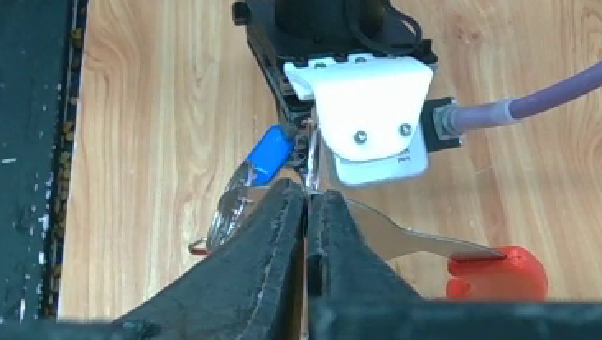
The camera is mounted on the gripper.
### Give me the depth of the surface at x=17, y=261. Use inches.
Estimated at 17.0 inches.

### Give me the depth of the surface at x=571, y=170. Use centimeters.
The camera is 46.0 centimeters from the surface at x=571, y=170.

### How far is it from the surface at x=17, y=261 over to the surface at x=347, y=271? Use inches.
I get 15.0 inches.

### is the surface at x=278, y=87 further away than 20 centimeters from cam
Yes.

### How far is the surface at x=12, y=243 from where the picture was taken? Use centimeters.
Estimated at 43.7 centimeters.

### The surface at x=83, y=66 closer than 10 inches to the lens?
No.

